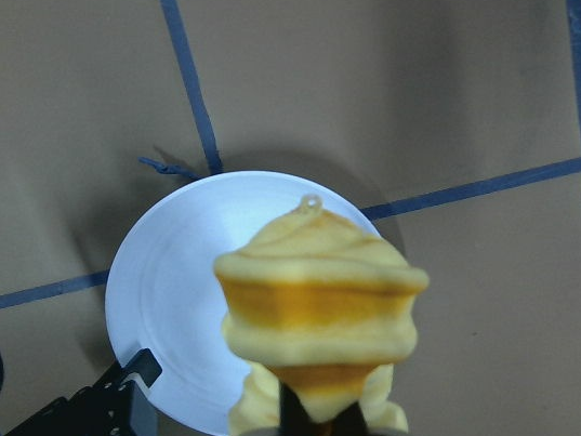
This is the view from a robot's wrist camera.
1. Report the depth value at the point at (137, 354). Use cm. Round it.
The depth is 35 centimetres.
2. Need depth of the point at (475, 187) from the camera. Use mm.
I'd estimate 348 millimetres.
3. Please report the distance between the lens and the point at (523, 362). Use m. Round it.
0.38 metres or so.
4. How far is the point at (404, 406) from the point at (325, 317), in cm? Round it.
Somewhere around 30 centimetres.
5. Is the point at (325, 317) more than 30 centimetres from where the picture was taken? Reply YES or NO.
NO
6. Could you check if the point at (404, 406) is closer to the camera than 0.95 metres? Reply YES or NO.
YES
